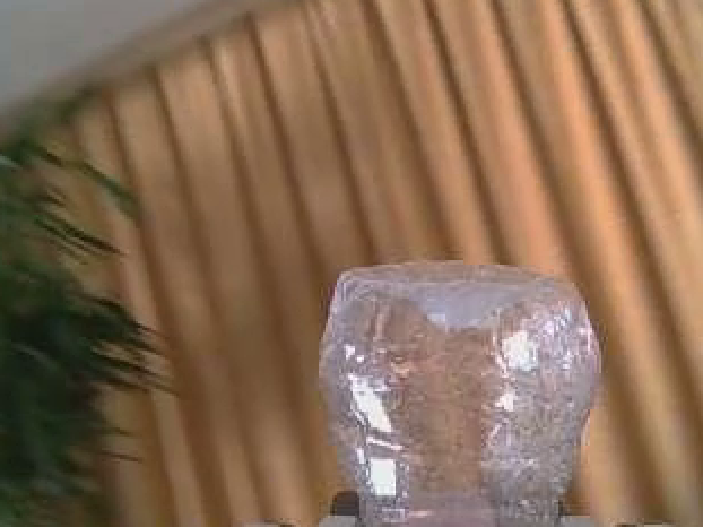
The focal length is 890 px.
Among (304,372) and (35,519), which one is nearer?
(35,519)

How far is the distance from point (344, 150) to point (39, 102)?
3.219 ft

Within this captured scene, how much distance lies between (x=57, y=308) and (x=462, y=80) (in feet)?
3.83

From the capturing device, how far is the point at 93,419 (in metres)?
2.12

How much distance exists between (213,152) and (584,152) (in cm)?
110.8

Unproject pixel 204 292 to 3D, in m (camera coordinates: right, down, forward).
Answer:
(-0.433, 0.090, 2.666)

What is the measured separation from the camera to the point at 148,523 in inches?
106.01

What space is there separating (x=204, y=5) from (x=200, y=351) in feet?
3.23

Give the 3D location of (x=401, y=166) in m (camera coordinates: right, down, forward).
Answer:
(0.138, -0.262, 2.414)

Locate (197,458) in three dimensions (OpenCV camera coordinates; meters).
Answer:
(-0.454, 0.581, 2.640)

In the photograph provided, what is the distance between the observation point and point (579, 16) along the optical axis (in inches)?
87.38

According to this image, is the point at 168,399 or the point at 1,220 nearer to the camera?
the point at 1,220

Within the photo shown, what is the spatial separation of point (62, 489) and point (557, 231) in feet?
4.36

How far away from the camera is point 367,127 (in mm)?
2468

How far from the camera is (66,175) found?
2.85 m

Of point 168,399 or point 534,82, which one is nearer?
point 534,82

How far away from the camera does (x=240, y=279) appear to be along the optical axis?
8.589 feet

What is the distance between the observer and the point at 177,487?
266.1 cm

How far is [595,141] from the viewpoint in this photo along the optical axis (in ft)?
7.14

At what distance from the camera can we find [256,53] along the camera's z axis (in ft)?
8.68

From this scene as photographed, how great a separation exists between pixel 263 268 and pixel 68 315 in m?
0.64
